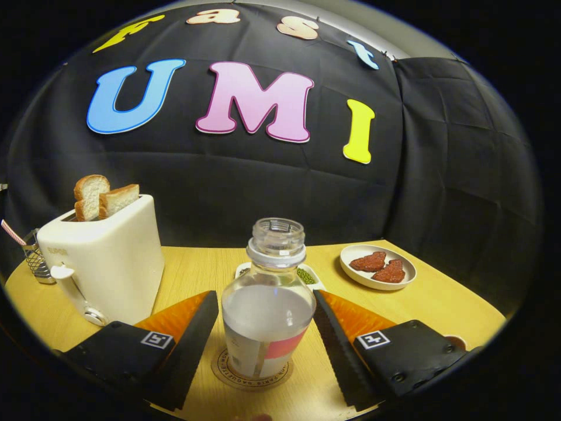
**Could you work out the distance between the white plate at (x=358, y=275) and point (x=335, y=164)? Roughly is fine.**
0.45 m

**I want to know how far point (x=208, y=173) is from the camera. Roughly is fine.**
0.48 m

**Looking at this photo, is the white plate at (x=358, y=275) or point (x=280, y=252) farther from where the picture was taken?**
The white plate at (x=358, y=275)

